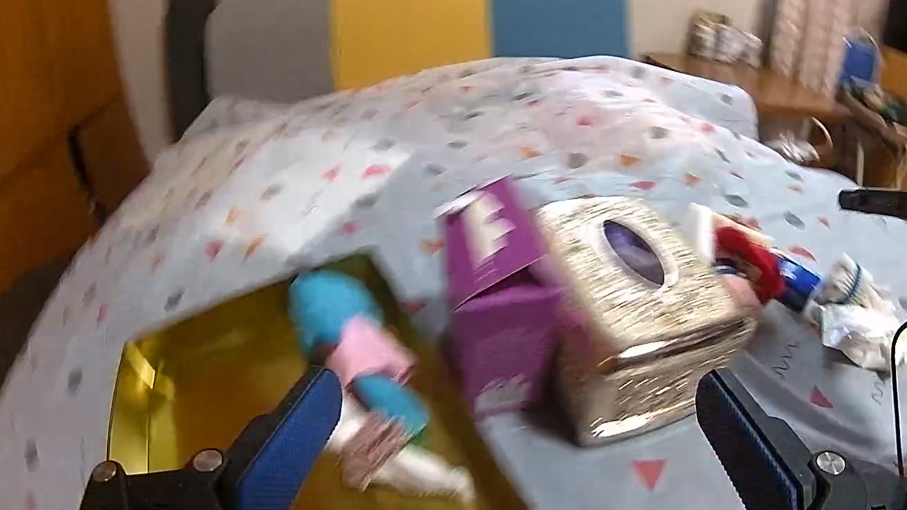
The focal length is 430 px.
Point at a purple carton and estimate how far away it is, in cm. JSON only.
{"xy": [499, 298], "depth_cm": 23.2}
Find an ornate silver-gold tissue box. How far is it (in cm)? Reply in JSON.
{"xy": [658, 320], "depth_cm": 23.9}
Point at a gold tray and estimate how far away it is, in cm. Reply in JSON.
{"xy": [191, 383], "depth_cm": 29.2}
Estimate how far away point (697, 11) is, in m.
1.28
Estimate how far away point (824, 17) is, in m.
1.11
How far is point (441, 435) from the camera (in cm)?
27.7
